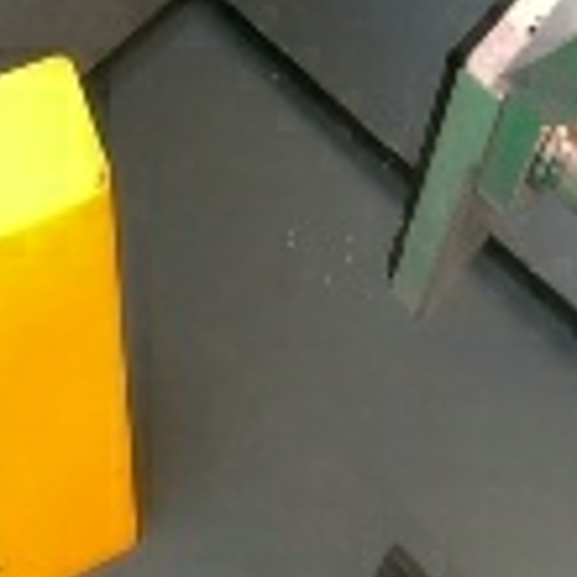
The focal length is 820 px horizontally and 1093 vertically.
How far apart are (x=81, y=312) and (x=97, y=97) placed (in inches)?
8.07

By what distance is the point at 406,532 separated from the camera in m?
0.301

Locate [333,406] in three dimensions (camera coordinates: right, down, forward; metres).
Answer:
(0.016, 0.033, 0.318)

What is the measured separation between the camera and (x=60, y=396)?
20.2cm

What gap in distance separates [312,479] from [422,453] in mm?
42

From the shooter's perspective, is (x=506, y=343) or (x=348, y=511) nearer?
(x=348, y=511)

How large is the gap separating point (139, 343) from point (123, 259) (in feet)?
0.103

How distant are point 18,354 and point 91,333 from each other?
0.057ft

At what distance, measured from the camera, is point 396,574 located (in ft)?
0.844

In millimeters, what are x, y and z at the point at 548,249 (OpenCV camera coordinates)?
(101, -12, 339)

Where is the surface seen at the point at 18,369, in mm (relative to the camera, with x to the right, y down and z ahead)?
(-63, 14, 186)

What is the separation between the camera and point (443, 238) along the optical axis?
0.130 m

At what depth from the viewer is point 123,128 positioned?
364 millimetres

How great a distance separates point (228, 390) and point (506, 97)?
21.5 cm

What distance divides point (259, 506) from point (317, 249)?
0.293 ft

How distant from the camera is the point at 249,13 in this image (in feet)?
1.269

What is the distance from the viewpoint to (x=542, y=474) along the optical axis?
1.038 feet

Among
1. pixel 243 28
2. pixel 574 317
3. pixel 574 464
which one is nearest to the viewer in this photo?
pixel 574 464

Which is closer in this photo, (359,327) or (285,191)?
(359,327)

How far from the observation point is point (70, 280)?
175mm

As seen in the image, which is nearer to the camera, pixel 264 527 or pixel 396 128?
pixel 264 527

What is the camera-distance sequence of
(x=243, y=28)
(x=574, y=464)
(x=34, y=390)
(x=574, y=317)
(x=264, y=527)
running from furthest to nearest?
(x=243, y=28) → (x=574, y=317) → (x=574, y=464) → (x=264, y=527) → (x=34, y=390)

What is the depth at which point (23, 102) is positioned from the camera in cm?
16.9
